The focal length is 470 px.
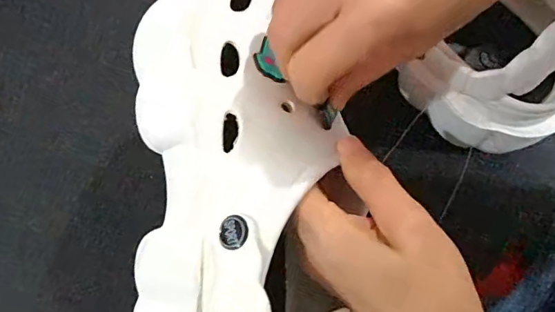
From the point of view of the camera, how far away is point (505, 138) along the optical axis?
309 millimetres

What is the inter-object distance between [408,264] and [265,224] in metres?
0.07

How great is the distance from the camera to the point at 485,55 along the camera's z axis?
1.047ft

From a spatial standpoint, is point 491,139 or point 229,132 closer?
point 229,132

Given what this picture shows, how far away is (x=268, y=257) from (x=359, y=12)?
11.2cm

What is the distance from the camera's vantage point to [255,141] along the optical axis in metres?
0.23

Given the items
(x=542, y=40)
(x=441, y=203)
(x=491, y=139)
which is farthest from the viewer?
(x=441, y=203)

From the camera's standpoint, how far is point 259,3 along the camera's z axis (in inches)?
10.39

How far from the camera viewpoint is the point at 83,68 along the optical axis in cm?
43.1

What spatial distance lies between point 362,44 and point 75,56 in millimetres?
320

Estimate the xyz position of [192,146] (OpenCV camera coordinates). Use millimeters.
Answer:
(-44, -5, 245)

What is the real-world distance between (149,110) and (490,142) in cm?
22.1

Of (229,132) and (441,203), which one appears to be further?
(441,203)

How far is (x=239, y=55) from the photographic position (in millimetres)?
252

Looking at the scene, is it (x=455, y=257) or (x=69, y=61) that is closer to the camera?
(x=455, y=257)

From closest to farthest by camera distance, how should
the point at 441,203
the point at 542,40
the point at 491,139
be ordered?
1. the point at 542,40
2. the point at 491,139
3. the point at 441,203

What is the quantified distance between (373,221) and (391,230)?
1.0cm

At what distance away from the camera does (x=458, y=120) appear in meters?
0.31

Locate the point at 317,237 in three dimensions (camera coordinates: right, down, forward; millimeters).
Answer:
(19, 38, 221)

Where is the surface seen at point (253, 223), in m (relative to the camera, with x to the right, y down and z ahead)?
(-0.011, 0.031, 0.219)

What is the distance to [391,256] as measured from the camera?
0.21 meters

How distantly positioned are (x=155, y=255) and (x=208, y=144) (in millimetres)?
63

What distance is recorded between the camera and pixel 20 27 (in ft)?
1.33
